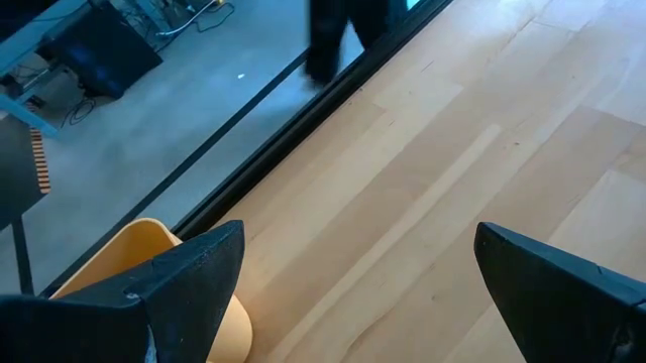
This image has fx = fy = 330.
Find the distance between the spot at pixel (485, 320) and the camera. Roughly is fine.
23 centimetres
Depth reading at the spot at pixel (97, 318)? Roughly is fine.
5 centimetres
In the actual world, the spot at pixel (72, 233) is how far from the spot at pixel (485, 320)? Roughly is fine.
236 centimetres
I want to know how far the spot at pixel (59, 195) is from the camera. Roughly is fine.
219 centimetres
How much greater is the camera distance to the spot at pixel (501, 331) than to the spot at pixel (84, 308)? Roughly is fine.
17 centimetres
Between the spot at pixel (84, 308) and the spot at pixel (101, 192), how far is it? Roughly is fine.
241 centimetres
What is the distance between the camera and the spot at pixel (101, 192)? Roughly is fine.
203 centimetres
